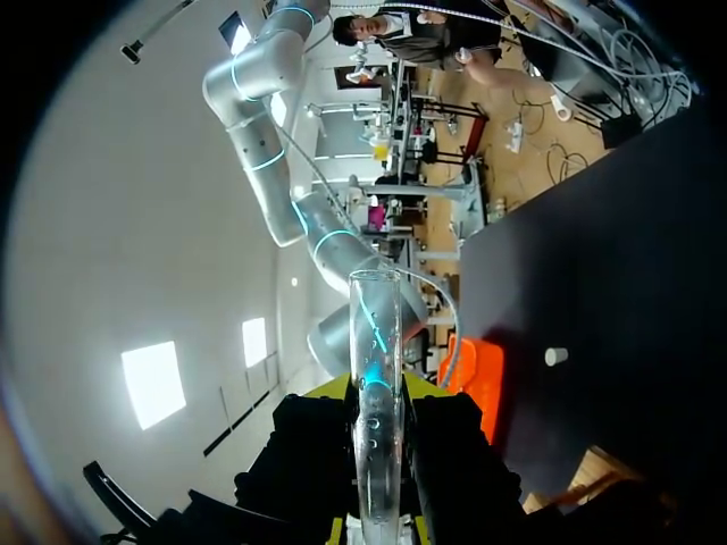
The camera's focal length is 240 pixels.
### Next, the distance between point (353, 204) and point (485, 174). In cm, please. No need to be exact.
130 centimeters

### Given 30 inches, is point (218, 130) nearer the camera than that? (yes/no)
no

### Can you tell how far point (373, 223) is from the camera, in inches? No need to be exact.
206 inches

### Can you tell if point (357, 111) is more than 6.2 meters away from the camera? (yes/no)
no

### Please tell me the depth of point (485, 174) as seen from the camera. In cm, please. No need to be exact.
186 centimeters

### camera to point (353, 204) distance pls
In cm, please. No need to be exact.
228 centimeters

